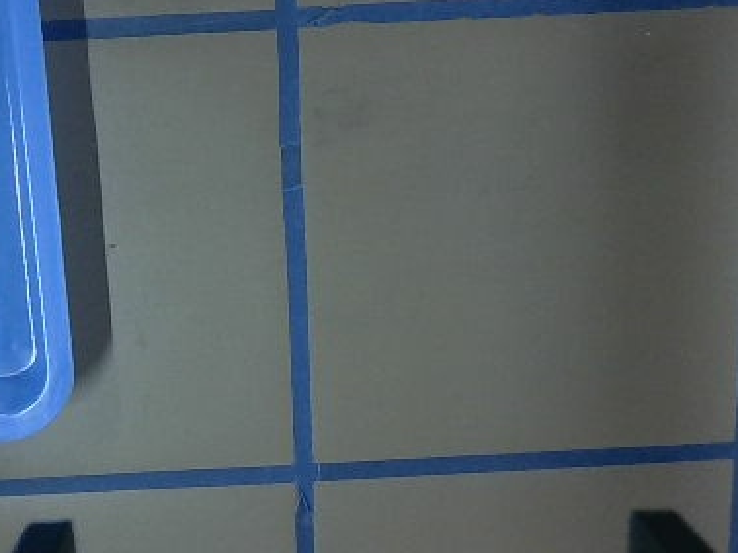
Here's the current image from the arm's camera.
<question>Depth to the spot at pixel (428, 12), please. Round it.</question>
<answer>It's roughly 44 cm from the lens.</answer>
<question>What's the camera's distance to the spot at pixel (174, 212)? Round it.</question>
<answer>Approximately 45 cm.</answer>
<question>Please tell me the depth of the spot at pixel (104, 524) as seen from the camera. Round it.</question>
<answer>49 cm, roughly.</answer>
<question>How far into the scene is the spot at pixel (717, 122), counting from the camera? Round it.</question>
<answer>I'd estimate 47 cm.</answer>
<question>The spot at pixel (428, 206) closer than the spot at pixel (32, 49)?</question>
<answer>No</answer>
